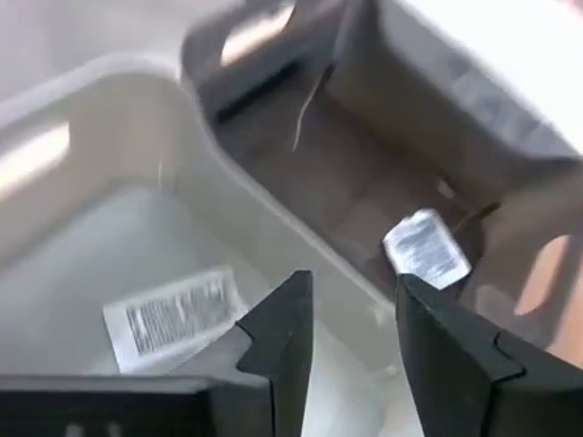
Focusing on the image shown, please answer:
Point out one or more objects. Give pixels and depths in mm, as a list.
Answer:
- barcoded white label [170,316]: 200 mm

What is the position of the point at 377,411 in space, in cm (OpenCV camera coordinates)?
(4.3, 9.6, 20.7)

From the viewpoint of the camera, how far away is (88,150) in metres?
0.180

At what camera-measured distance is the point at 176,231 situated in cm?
21.9

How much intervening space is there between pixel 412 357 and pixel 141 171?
16.6cm

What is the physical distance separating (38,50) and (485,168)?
274 mm

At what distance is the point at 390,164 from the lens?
0.282 metres

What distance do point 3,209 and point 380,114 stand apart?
214 millimetres

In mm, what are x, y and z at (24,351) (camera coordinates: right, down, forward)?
(-108, 54, 179)

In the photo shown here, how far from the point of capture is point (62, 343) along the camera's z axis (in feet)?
0.606

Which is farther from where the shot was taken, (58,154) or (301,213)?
(301,213)

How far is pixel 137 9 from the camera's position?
29.2 cm

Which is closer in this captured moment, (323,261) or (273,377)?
(273,377)

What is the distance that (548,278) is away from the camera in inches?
7.56

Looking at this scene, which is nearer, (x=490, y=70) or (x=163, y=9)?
(x=490, y=70)

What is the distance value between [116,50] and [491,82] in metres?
0.225

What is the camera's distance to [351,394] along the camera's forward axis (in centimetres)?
20.8

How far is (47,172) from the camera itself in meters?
0.172
